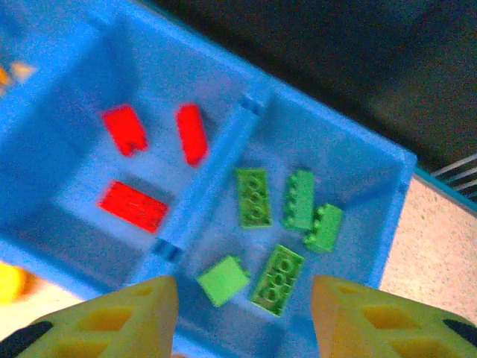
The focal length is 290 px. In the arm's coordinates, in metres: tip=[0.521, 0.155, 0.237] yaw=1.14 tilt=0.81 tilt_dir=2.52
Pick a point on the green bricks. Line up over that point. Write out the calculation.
Green bricks: at (255, 195)
Spot straight below the gripper: (204, 285)
Error right in the image ≈ 0.054 m
Error up in the image ≈ 0.092 m
Image right, in the arm's axes = (cos(yaw), sin(yaw)) = (cos(1.14), sin(1.14)) = (0.418, 0.909)
Image up, in the arm's axes = (-sin(yaw), cos(yaw)) = (-0.909, 0.418)
Move = error right * image right + error up * image up = 0.054 * (0.418, 0.909) + 0.092 * (-0.909, 0.418) = (-0.061, 0.088) m
Goal = tip + move = (0.521, 0.155) + (-0.061, 0.088) = (0.460, 0.243) m
Length of the move = sqrt((-0.061)^2 + 0.088^2) = 0.107 m
Lined up already (within 0.02 m)? 0.107 >= 0.02, so no
